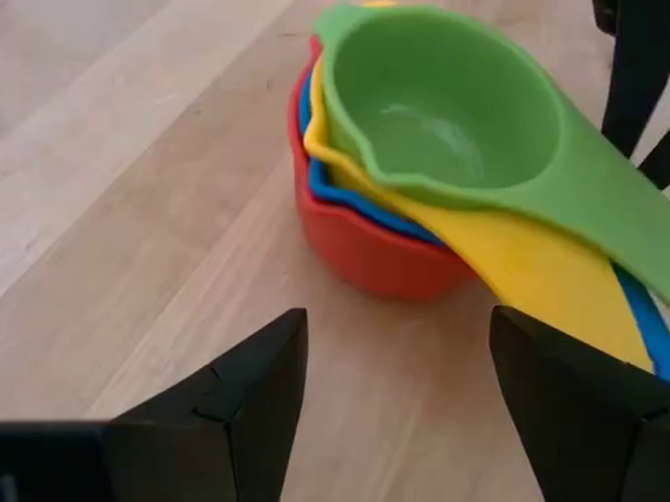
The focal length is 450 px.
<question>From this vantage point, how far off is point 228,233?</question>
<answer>17.3 cm.</answer>
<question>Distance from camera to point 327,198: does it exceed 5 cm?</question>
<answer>Yes.</answer>
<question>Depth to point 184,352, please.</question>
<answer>15.2 cm.</answer>
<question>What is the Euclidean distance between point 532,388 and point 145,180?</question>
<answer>15.6 cm.</answer>
